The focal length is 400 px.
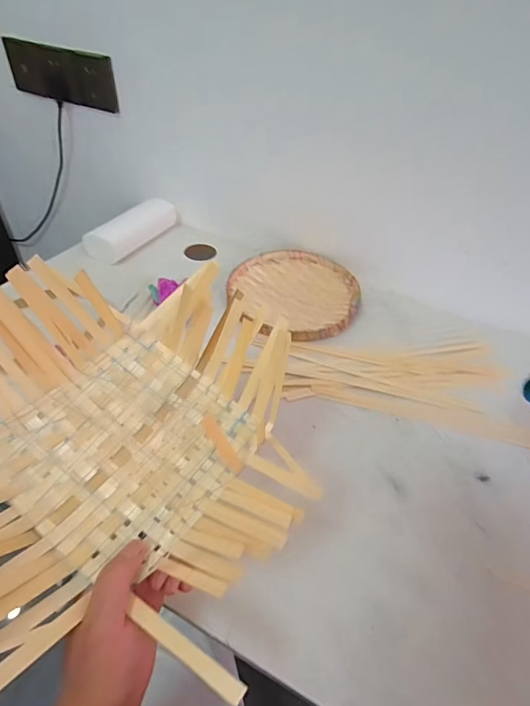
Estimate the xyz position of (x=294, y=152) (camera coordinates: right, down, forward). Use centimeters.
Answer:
(5.3, -36.3, 72.6)

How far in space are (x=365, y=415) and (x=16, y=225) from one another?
1.095 metres

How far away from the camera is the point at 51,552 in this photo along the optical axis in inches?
10.52

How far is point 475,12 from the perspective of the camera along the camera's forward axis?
51.6cm

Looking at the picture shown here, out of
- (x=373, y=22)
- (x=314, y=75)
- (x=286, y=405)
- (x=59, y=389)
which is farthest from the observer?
(x=314, y=75)

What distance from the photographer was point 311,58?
650 millimetres

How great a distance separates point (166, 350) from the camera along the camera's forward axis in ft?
1.202

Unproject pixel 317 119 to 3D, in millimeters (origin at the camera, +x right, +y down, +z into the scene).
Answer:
(90, -402, 691)

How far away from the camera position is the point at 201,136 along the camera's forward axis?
2.609 feet

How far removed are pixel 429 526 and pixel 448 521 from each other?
23 millimetres

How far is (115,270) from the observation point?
0.682 metres

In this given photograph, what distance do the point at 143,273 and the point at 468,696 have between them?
664 millimetres

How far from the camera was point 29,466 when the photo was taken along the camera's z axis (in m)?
0.297

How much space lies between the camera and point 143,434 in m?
0.333

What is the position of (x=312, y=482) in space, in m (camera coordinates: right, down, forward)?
(0.050, 0.138, 0.427)

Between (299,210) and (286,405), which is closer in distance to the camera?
(286,405)

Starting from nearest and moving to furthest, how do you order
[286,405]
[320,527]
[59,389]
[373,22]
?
[59,389] → [320,527] → [286,405] → [373,22]

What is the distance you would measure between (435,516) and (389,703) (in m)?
0.167

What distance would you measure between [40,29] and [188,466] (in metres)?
1.060

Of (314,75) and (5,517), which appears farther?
(314,75)

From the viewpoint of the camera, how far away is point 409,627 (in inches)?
13.65

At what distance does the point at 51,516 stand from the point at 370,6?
0.743 meters

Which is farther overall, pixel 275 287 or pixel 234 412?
pixel 275 287
